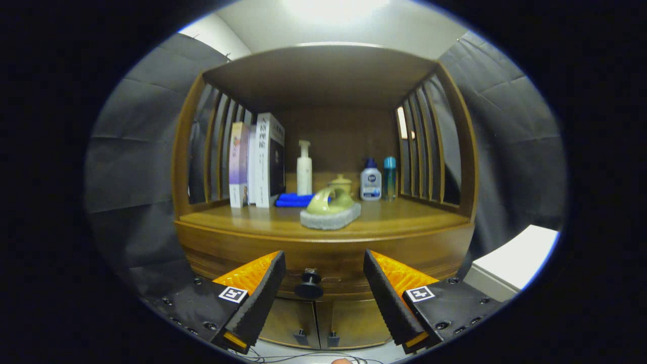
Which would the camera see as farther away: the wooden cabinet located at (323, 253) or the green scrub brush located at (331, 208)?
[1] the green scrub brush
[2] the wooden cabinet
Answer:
[1] the green scrub brush
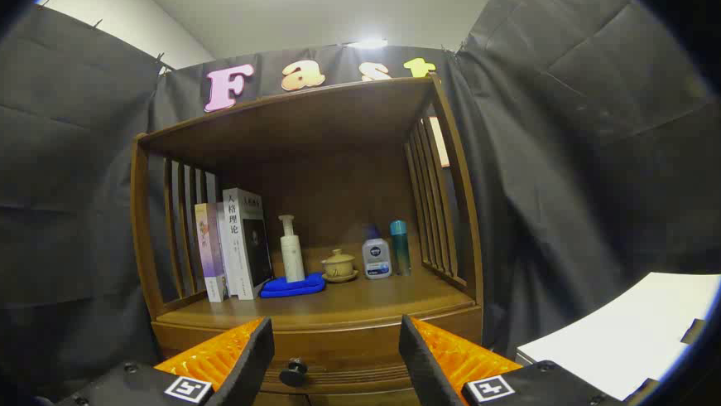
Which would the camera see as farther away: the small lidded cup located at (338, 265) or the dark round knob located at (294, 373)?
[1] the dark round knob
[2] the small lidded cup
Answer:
[2] the small lidded cup
